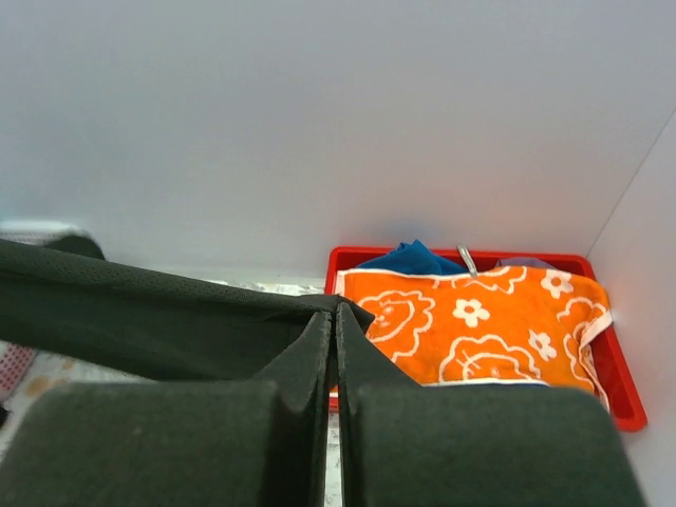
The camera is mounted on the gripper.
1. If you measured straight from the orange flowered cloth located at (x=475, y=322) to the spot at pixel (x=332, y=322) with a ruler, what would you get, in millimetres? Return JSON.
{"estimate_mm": 506}
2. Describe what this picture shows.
A dark gripper is in front of a dark piece of fabric on the left and a red bin holding an orange flowered cloth and other fabric on the right, with plain pale walls behind.
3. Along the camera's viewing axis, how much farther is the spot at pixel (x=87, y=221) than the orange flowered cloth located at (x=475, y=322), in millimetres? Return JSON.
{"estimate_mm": 200}
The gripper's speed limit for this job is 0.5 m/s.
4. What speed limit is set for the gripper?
0.5 m/s
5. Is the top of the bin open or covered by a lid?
Open, with no lid
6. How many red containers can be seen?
There is one red container.
